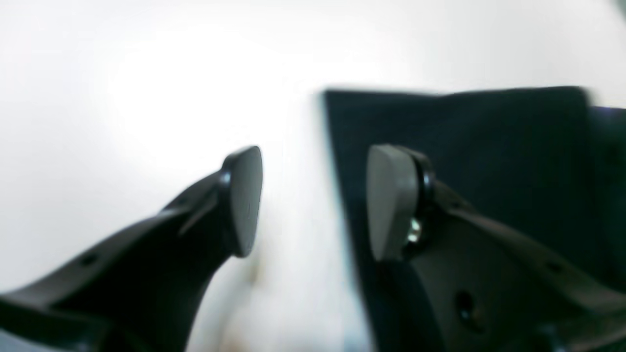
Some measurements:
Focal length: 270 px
Give me the range from the camera to the spot at pixel (x=224, y=60). (Unit: centimetres) Number only. Answer: 15.8
Give me the range from the camera to the spot at pixel (x=30, y=187). (Unit: centimetres) Number only. Answer: 12.2
Give me the range from the camera to the spot at pixel (x=74, y=111). (Unit: centimetres) Number only. Answer: 13.2
Give me the range from the camera to the spot at pixel (x=145, y=197). (Unit: centimetres) Number only. Answer: 13.5
Give me the range from the camera to the spot at pixel (x=265, y=216). (Unit: centimetres) Number only. Answer: 15.3
Give me the range from the camera to the spot at pixel (x=137, y=20). (Unit: centimetres) Number only. Answer: 14.7
Tell me the distance between the spot at pixel (x=224, y=60) and the spot at pixel (x=30, y=187). (Unit: centimetres) Number only. Answer: 11.4
What's the camera depth reading for the spot at pixel (x=382, y=325)? (Unit: centimetres) Number only. Answer: 16.2
